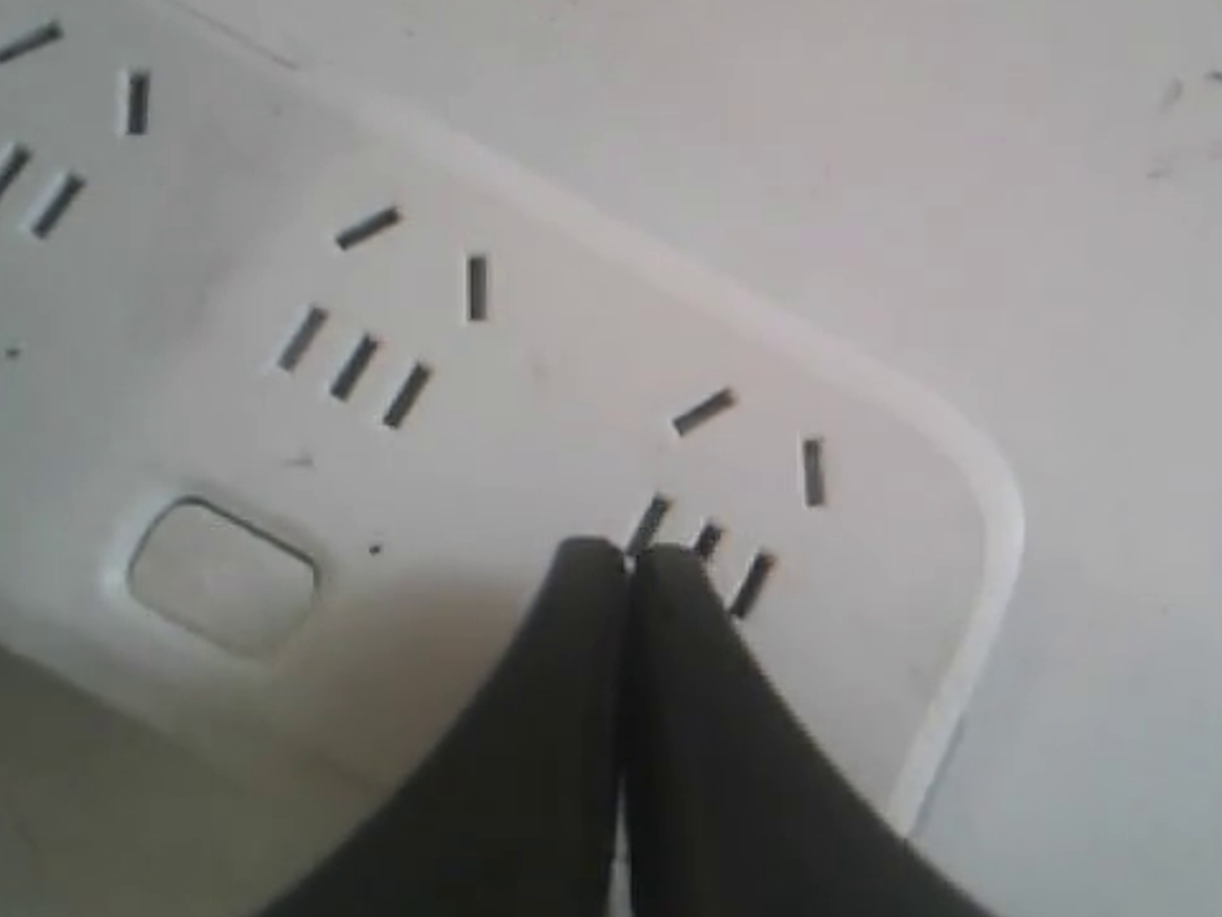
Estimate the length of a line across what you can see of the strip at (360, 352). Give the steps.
Physical size: about 7.2 cm
Opposite edges: (181, 738), (460, 140)
Size in pixels = sqrt((460 - 181)^2 + (738 - 140)^2) = 660 px
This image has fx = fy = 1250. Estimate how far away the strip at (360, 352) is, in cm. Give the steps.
Depth = focal length * physical size / size in pixels = 1250 * 7.2 / 660 = 13.6 cm
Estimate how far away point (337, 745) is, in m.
0.128
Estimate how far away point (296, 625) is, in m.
0.131
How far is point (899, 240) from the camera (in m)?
0.153
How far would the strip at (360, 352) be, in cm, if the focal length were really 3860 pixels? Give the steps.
Depth = focal length * physical size / size in pixels = 3860 * 7.2 / 660 = 42.1 cm
